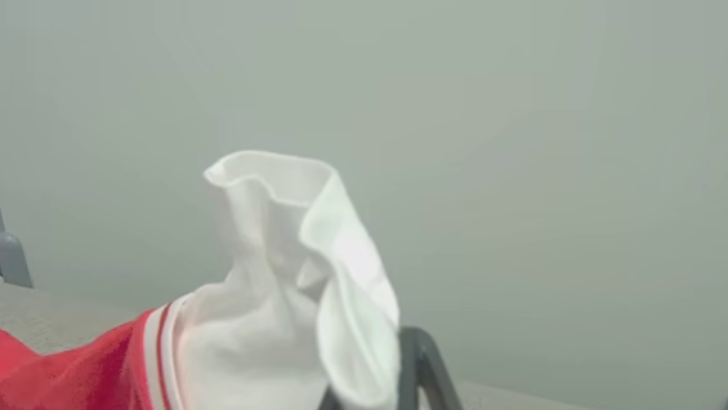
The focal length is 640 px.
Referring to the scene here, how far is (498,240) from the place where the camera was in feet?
2.08

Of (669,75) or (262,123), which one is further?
(262,123)

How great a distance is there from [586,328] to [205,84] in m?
0.47

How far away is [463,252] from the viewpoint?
651 millimetres

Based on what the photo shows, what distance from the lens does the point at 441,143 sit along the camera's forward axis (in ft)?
2.02

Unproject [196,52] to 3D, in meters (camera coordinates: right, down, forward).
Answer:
(-0.170, -0.154, 0.662)

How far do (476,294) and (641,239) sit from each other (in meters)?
0.17

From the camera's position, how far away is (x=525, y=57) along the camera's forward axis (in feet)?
1.85

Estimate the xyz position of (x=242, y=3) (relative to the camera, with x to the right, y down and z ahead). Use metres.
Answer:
(-0.115, -0.192, 0.625)

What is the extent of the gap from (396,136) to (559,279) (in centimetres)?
21.5

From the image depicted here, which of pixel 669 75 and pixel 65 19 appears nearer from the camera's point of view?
pixel 669 75

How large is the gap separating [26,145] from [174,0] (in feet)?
0.98

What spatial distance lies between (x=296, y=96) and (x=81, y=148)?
0.972 feet

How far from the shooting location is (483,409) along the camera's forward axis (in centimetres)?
37.0

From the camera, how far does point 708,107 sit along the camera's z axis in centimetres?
53.1

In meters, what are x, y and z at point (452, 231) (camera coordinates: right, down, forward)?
(0.091, 0.028, 0.647)

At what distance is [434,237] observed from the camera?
0.66 metres

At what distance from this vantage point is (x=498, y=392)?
389mm

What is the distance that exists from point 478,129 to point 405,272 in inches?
6.87

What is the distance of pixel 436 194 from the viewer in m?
0.64
